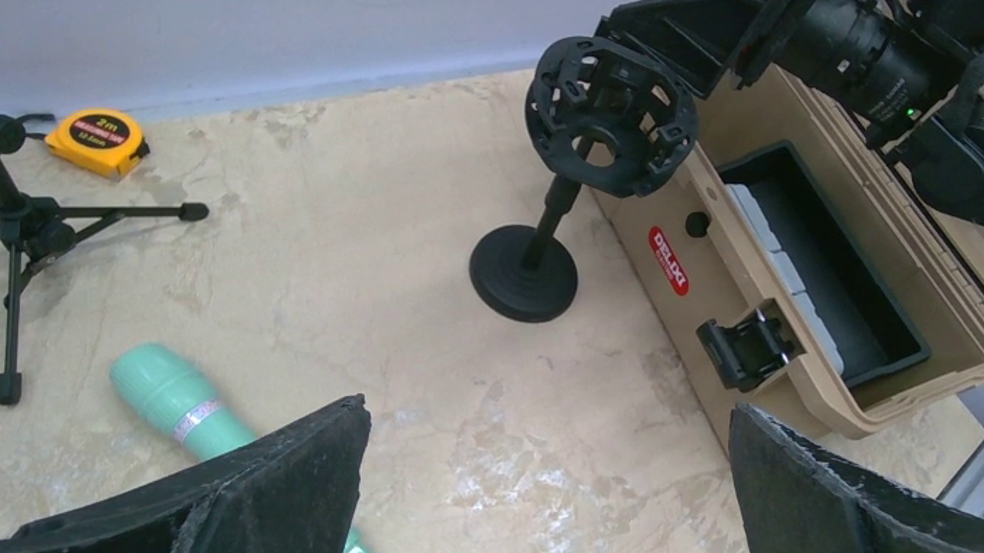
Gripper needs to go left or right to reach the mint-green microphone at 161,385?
left
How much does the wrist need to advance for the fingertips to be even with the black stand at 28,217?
23.6 cm
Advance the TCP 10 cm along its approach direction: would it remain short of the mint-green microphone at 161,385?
yes
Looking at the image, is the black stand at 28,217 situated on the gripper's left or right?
left
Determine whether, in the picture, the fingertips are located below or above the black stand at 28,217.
below
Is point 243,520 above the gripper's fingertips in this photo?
no
